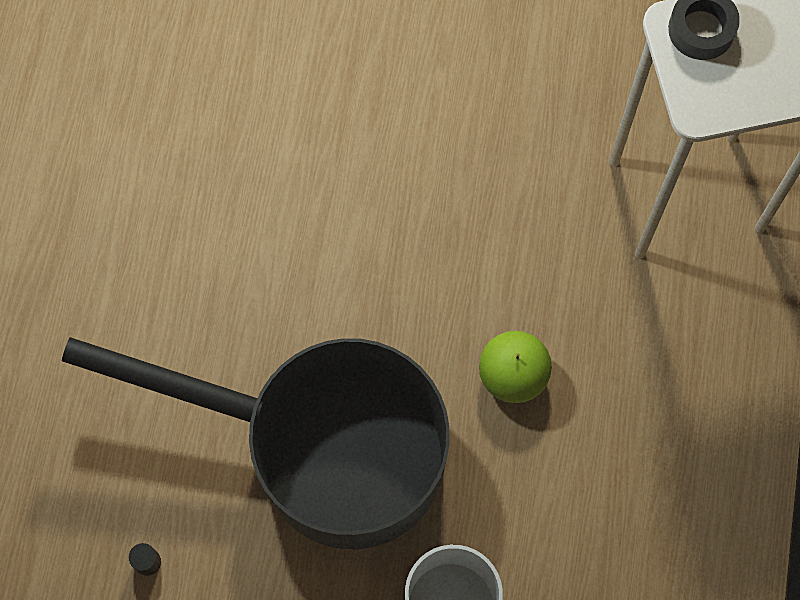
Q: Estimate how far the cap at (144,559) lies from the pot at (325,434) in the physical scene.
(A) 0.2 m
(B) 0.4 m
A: A
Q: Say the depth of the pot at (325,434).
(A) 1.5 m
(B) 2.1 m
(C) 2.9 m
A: A
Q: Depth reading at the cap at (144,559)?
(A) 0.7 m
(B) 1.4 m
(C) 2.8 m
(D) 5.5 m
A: B
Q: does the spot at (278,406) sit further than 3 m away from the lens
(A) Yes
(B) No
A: B
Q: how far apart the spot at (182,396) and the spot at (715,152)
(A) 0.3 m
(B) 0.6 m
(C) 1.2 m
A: B
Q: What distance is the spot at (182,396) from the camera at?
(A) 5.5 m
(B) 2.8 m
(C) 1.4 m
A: C
